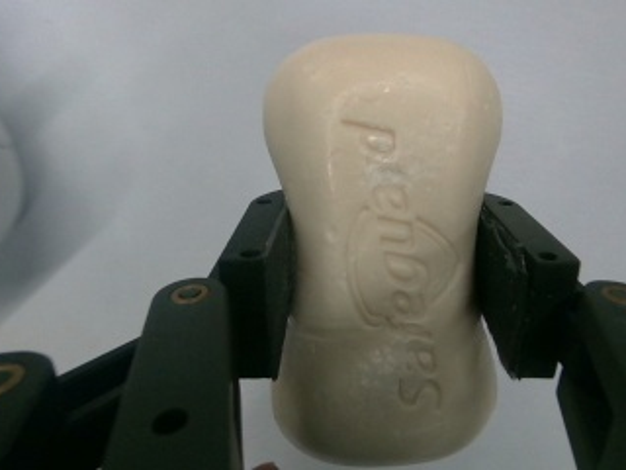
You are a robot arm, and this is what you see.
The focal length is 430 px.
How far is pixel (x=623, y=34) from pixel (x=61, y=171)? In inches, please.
About 10.5 inches apart.
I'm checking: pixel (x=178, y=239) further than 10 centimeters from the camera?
Yes
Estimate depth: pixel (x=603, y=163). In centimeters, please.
The depth is 18.4 centimeters.
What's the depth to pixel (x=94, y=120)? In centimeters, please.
Maybe 19.9 centimeters.
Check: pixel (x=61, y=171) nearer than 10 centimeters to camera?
No
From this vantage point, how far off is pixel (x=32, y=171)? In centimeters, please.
19.8 centimeters from the camera.
